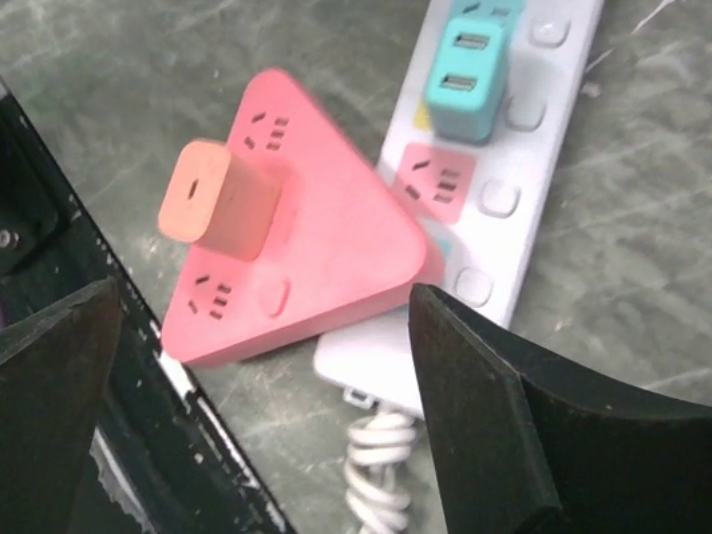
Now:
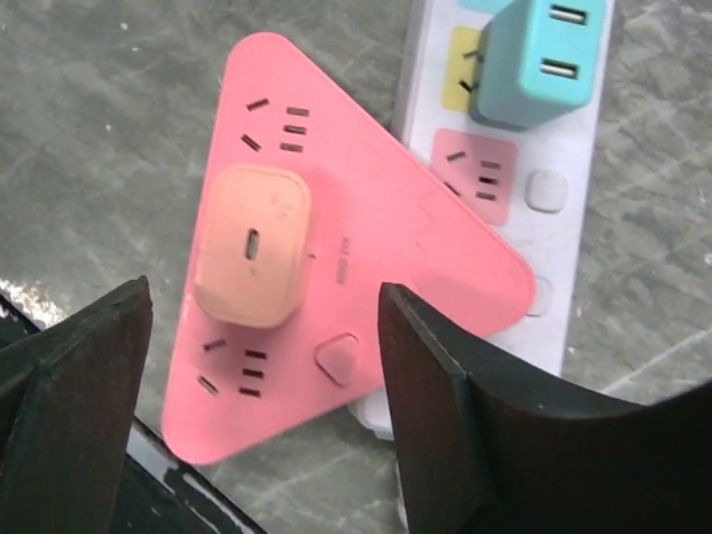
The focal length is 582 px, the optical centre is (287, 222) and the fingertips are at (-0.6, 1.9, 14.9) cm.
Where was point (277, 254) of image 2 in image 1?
[205, 196]
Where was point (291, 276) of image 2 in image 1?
[210, 211]
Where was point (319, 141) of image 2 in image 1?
[290, 142]
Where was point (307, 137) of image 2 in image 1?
[283, 139]
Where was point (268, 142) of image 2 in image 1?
[259, 143]
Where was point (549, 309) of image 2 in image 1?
[488, 301]
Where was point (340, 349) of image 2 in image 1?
[275, 290]
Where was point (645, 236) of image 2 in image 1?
[642, 262]
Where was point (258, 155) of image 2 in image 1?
[250, 152]
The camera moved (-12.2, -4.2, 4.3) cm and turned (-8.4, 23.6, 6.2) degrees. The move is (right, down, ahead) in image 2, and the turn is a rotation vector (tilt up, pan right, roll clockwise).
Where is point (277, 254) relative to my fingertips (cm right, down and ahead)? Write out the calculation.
Match in image 1: (205, 196)
Lens distortion: small
Corrected for the turn = (205, 196) rotated by (8.4, -23.6, -6.2) degrees = (-84, 122)
Parallax in x = -84 - 277 = -361 px
Pixels from centre = -84 - 287 = -371 px
Depth = (focal length * move right - pixels from centre * move ahead) / parallax = (582 * (-12.2) - (-371) * 4.3) / (-361) = (-7100.4 - (-1595.3)) / (-361) = -5505.1 / (-361) = 15.2 cm
Right of the camera = (x - centre x) * depth / focal length = (277 - 287) * 15.2 / 582 = -0.3 cm
Down from the camera = (y - centre y) * depth / focal length = (254 - 222) * 15.2 / 582 = 0.8 cm
Offset = (right, down, depth) - fingertips = (-0.3, 0.8, 15.2) - (-0.6, 1.9, 14.9) = (0.3, -1.1, 0.3) cm
Is that point where the fingertips would close? maybe
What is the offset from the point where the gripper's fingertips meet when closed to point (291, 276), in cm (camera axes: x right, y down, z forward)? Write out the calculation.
Match in image 1: (210, 211)
Lens distortion: small
Corrected for the turn = (210, 211) rotated by (8.4, -23.6, -6.2) degrees = (-74, 140)
Parallax in x = -74 - 291 = -365 px
Pixels from centre = -74 - 287 = -361 px
Depth = (focal length * move right - pixels from centre * move ahead) / parallax = (582 * (-12.2) - (-361) * 4.3) / (-365) = (-7100.4 - (-1552.3)) / (-365) = -5548.1 / (-365) = 15.2 cm
Right of the camera = (x - centre x) * depth / focal length = (291 - 287) * 15.2 / 582 = 0.1 cm
Down from the camera = (y - centre y) * depth / focal length = (276 - 222) * 15.2 / 582 = 1.4 cm
Offset = (right, down, depth) - fingertips = (0.1, 1.4, 15.2) - (-0.6, 1.9, 14.9) = (0.7, -0.5, 0.3) cm
Is that point where the fingertips would close? maybe
